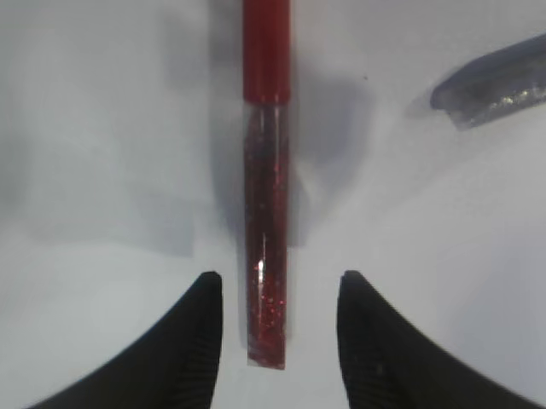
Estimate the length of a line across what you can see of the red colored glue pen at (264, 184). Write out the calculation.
Actual size ≈ 1.3 cm
Opposite edges: (245, 184), (287, 184)
Apparent size = 287 − 245 = 42 px
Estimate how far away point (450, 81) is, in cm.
13.2
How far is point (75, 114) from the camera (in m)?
0.126
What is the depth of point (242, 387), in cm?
16.8
